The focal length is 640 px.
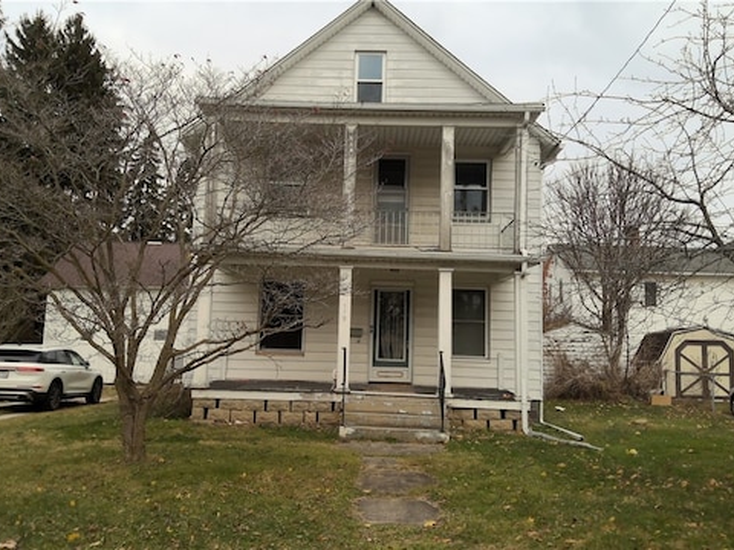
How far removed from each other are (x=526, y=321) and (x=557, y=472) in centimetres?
509

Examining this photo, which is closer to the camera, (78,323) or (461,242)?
(78,323)

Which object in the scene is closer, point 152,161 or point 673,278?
point 673,278

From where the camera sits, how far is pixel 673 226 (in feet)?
21.9

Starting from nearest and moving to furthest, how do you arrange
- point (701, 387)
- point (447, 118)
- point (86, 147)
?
point (86, 147)
point (447, 118)
point (701, 387)

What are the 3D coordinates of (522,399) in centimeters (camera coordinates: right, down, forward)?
(305, 245, 1259)

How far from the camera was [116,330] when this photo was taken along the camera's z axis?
25.0 feet

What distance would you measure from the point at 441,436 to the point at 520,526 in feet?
16.0

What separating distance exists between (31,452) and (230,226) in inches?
176

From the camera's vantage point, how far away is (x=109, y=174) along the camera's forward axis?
853cm

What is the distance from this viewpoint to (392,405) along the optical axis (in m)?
12.2

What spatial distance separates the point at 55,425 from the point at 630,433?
36.3ft

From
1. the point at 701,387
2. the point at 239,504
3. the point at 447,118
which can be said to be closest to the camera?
the point at 239,504

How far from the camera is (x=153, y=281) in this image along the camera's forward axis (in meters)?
15.2

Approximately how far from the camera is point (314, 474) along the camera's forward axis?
8248mm

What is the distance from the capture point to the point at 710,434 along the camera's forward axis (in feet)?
41.0

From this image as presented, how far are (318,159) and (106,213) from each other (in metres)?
3.62

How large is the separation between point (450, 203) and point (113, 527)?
30.1 feet

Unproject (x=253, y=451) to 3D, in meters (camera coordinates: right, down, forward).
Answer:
(-1.70, 2.64, 9.44)

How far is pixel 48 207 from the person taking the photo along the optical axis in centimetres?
789

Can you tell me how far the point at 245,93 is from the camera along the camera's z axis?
9.34 metres

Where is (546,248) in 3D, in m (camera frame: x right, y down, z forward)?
(5.53, -0.83, 19.76)

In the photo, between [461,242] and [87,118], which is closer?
[87,118]
